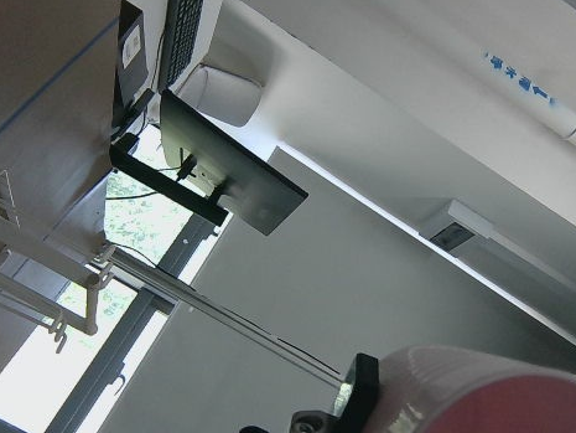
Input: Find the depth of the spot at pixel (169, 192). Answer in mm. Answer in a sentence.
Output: The estimated depth of the spot at pixel (169, 192) from the camera is 1270 mm.
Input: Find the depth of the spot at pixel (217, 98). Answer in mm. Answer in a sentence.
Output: The estimated depth of the spot at pixel (217, 98) from the camera is 2663 mm.
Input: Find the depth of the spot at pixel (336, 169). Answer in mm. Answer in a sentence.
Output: The estimated depth of the spot at pixel (336, 169) from the camera is 2907 mm.
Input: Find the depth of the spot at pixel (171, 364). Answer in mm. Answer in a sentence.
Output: The estimated depth of the spot at pixel (171, 364) from the camera is 2494 mm.
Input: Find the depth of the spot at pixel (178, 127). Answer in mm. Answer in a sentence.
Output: The estimated depth of the spot at pixel (178, 127) from the camera is 1121 mm.
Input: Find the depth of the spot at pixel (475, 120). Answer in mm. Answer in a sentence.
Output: The estimated depth of the spot at pixel (475, 120) from the camera is 2457 mm.
